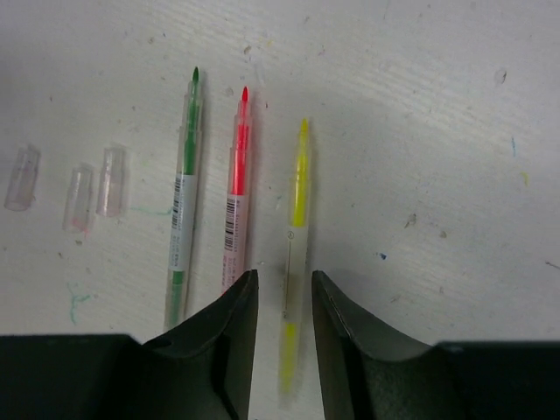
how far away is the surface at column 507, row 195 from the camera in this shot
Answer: Somewhere near 139 millimeters.
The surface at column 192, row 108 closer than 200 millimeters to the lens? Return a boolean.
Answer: True
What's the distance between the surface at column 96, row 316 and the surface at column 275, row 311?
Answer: It's about 105 millimeters.
